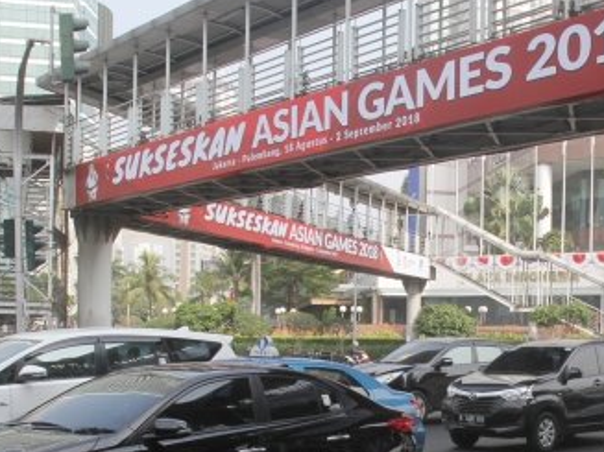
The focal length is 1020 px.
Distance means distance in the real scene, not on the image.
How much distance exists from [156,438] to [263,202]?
2638 cm

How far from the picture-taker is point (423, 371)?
1795cm

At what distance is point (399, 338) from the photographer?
147 feet

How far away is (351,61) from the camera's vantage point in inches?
728

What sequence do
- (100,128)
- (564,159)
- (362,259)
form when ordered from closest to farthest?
1. (100,128)
2. (362,259)
3. (564,159)

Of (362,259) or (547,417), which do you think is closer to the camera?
(547,417)

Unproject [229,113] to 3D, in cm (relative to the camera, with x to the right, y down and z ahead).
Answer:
(-157, -249, 2291)

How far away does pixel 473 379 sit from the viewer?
14.8 m

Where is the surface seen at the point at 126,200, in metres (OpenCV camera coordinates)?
(-4.29, -0.63, 25.74)

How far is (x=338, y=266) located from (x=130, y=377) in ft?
93.5

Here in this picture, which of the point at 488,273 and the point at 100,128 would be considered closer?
the point at 100,128

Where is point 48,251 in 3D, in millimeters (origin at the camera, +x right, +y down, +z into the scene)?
(-6626, 696, 27725)

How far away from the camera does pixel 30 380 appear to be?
11.7 meters

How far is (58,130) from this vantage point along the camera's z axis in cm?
2934

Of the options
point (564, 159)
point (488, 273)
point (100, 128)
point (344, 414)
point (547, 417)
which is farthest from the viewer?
point (564, 159)

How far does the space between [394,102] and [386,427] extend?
29.8 ft

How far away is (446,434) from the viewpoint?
55.5 feet

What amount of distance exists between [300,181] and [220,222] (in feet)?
28.2

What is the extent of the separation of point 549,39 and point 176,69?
15.5 metres

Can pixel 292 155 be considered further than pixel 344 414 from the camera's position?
Yes

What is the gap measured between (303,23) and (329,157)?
16.6 feet

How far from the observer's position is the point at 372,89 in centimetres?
1746

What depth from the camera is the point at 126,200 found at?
2574 cm
